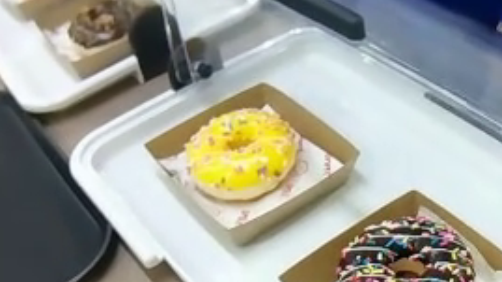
I'm curious how wide the yellow donut at [241, 155] is. 3.6 inches
which of the yellow donut at [241, 155] and the sprinkled chocolate donut at [407, 271] does the camera see from farther away the yellow donut
